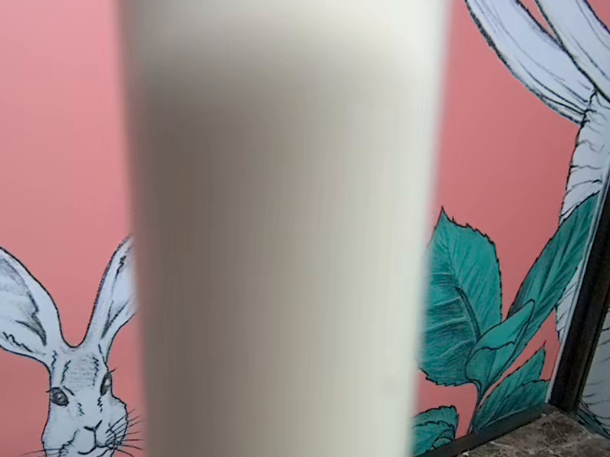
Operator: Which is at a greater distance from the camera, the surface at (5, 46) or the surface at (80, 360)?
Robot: surface at (80, 360)
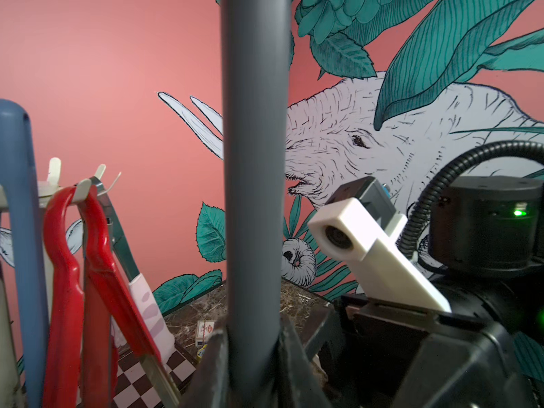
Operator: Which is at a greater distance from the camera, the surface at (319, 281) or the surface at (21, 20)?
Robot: surface at (319, 281)
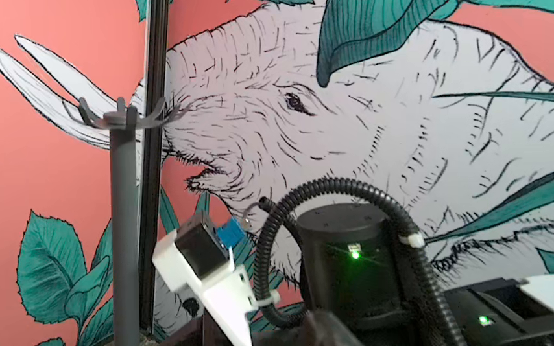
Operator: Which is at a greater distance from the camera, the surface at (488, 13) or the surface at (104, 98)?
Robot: surface at (104, 98)
